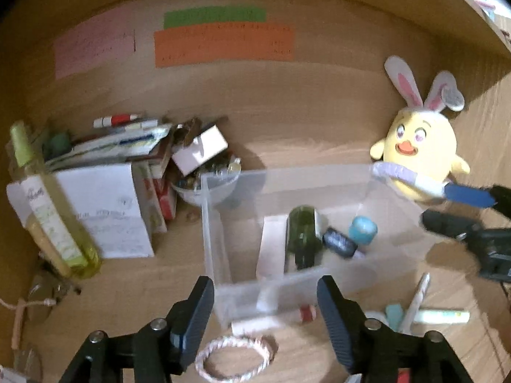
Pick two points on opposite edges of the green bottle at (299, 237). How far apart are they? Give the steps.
Actual size ≈ 3.9 cm
Edges: (287, 237), (321, 237)
Size in pixels = 321 − 287 = 34 px
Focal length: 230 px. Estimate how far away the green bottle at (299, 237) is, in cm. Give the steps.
Distance from the camera = focal length × actual size / size in pixels = 230 × 3.9 / 34 = 26.4 cm
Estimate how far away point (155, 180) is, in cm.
25.5
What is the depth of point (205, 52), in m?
0.247
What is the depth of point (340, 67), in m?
0.301
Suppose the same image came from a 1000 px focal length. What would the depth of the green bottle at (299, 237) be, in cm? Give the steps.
Distance from the camera = focal length × actual size / size in pixels = 1000 × 3.9 / 34 = 114.7 cm
